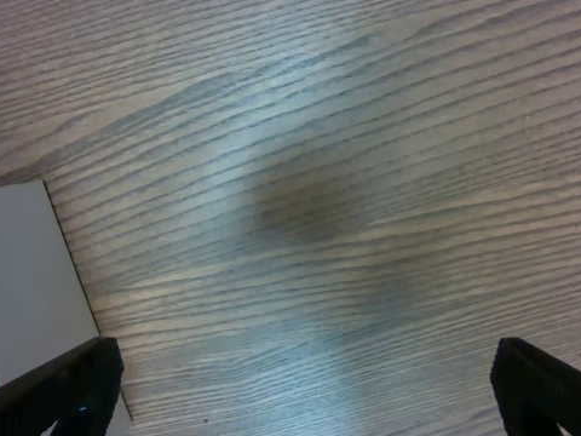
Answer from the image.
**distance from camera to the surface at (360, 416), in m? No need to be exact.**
0.30 meters

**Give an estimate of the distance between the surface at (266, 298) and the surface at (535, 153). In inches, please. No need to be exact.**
8 inches

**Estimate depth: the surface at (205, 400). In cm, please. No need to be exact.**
30 centimeters

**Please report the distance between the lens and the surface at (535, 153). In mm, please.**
257 millimeters

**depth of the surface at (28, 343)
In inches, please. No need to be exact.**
9 inches

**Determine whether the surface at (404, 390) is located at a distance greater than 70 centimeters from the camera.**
no

